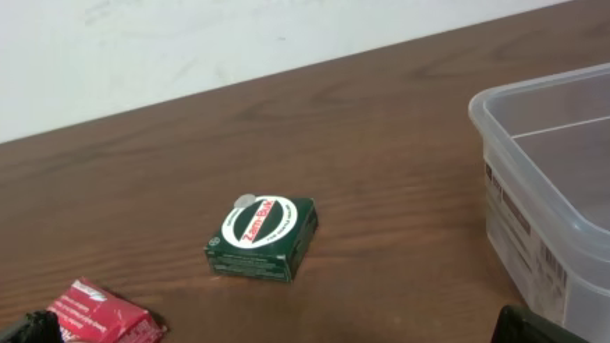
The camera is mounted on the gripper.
1. Which of the two, the container seen at <589, 130> or the red packet, is closer to the gripper's fingertips right now?
a: the red packet b: the container
a
2. The small green box seen at <258, 246> is the destination. Which way should the red packet be pushed: left or right?
a: right b: left
a
3. Would the gripper's fingertips stop short of the small green box seen at <258, 246> on a forward move of 80 mm?
a: No b: Yes
b
4. As the frame is displayed, does the small green box seen at <258, 246> sit down or up from the container seen at <589, 130>?
a: up b: down
b
